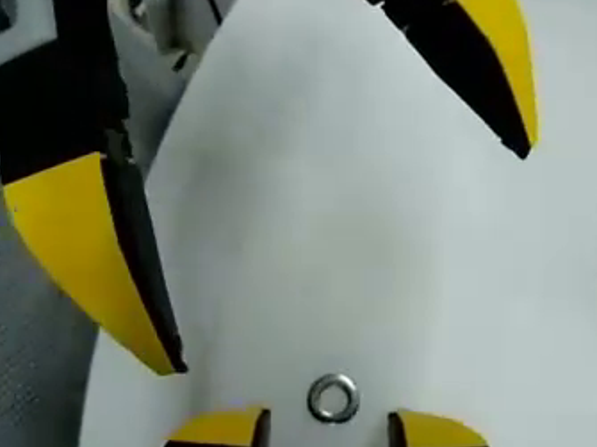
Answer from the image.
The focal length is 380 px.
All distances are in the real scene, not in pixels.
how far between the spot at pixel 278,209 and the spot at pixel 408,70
roughly 10.8 centimeters
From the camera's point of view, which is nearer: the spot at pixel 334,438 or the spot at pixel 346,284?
Should be the spot at pixel 334,438.
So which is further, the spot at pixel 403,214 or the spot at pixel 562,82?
The spot at pixel 562,82 sits farther back.
